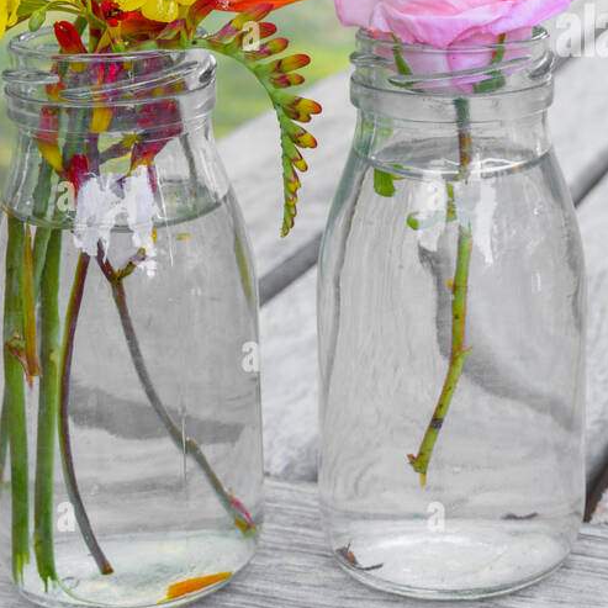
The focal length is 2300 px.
Depth of point 96,36 from the viewer? (in centimetres) Leave out the unit. 54.9
The green stem @ 455,305 is how far from the camera? (in centimetres) Leave out the unit. 58.2
What's the z-distance of point 79,381 from the camera? (in centimetres) Leave out the unit. 55.9
what's the real distance the clear glass jar @ 119,336 to the glass jar with pink rose @ 453,279
(in centimetres) Leave out the unit. 8.4
Is the clear glass jar @ 119,336 out past 38 cm from the camera? Yes or no? yes
the depth at the glass jar with pink rose @ 453,279? (in centimetres) Leave out the unit. 58.1
distance camera the glass jar with orange flowers @ 137,120
(in centimetres) Leave out the unit. 55.3
Tell me the distance from the viewpoint to point 472,6. (in centimetres) Leave out the unit. 54.4
